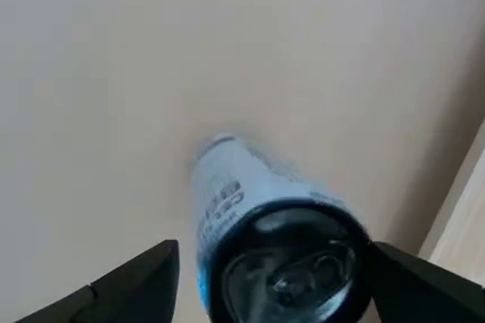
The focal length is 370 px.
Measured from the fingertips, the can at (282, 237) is 0.013 meters away.
